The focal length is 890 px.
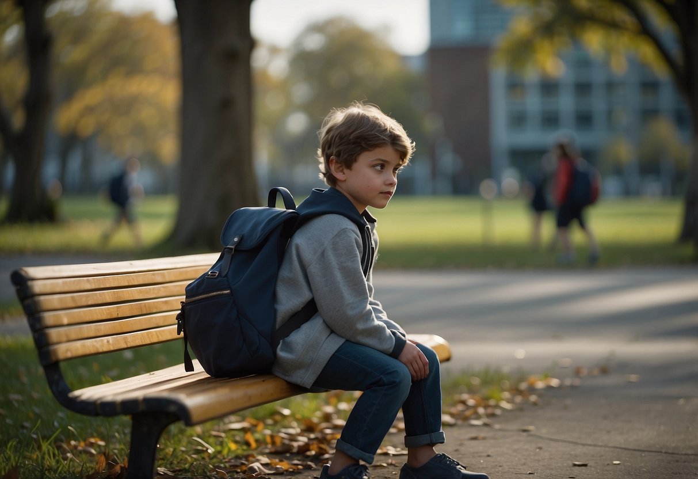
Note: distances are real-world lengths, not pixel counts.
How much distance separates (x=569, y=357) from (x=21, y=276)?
15.9ft

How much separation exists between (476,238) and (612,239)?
316 centimetres

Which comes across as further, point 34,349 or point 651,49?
point 651,49

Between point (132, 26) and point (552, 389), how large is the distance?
40.1 m

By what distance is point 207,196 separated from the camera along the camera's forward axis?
13.9 metres

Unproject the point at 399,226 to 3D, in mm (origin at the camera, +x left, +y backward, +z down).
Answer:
(-1602, -28219, -410)

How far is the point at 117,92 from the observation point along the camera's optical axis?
4112 centimetres

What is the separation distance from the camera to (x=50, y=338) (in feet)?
10.1

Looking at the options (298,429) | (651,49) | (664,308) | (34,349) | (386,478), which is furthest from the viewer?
(651,49)

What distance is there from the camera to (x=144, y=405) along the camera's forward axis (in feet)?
9.30

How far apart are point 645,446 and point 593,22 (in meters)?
17.7

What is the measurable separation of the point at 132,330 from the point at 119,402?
0.75m

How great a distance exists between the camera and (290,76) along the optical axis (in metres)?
70.2

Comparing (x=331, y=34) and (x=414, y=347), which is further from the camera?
(x=331, y=34)

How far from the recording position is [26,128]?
2389 centimetres

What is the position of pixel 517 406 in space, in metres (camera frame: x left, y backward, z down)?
(-1.01, -5.32, 0.99)

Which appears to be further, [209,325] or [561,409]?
[561,409]

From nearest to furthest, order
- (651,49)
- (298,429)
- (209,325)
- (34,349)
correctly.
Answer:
(209,325), (298,429), (34,349), (651,49)

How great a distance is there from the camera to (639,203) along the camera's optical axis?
51.9 meters

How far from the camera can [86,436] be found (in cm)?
457

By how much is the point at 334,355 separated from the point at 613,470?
144cm

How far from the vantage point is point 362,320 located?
3.27m

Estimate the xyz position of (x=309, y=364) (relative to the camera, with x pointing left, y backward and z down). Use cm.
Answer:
(15, -330, 46)
